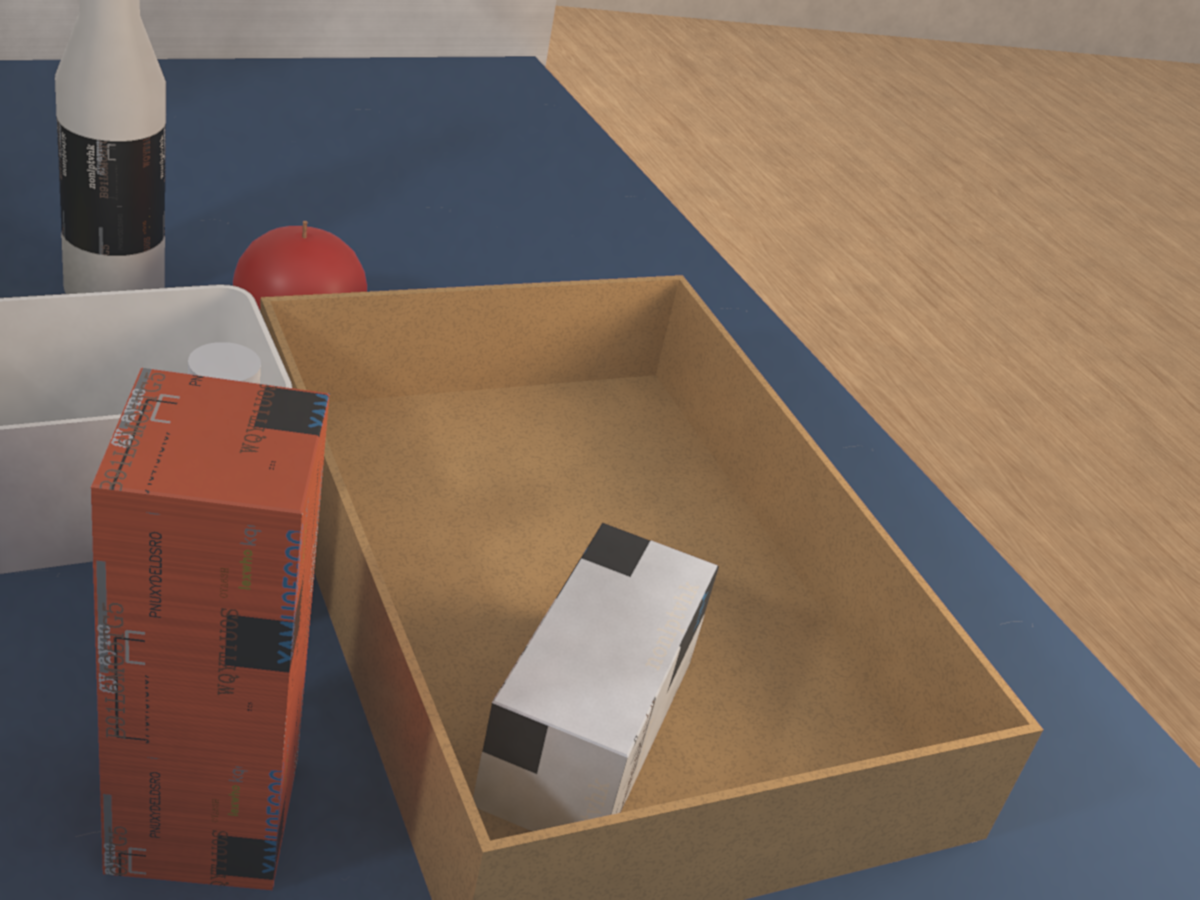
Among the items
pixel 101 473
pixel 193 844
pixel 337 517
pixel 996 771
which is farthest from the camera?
pixel 337 517

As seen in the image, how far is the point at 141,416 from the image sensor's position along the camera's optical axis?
0.500 metres

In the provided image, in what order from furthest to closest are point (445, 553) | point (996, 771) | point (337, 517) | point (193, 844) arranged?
point (445, 553) > point (337, 517) > point (996, 771) > point (193, 844)

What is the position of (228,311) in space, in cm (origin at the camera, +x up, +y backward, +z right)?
(7.5, -79.2, -20.0)

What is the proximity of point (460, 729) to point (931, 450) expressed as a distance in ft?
4.935

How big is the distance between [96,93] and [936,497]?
0.542 meters

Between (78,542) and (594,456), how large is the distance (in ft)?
0.966

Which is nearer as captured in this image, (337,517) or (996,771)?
(996,771)

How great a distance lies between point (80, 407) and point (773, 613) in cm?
38.9

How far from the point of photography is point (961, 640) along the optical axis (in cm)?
68.1

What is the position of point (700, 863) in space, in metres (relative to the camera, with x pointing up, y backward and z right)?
(-0.169, -0.600, 0.041)

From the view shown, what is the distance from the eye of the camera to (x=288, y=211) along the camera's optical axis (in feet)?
3.392

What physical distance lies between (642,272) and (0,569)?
0.509 meters

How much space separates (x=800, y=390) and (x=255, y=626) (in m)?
0.535

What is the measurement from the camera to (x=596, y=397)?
0.913m

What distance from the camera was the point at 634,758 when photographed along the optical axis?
0.624 m

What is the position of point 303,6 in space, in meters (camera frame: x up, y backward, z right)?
(0.368, -1.219, -0.246)

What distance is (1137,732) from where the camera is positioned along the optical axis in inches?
30.02

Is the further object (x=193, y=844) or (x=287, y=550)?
(x=193, y=844)

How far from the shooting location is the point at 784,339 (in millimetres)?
1017

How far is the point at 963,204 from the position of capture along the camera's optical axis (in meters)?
2.767

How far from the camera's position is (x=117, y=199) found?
0.852 m

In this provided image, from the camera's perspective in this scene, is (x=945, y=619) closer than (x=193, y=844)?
No
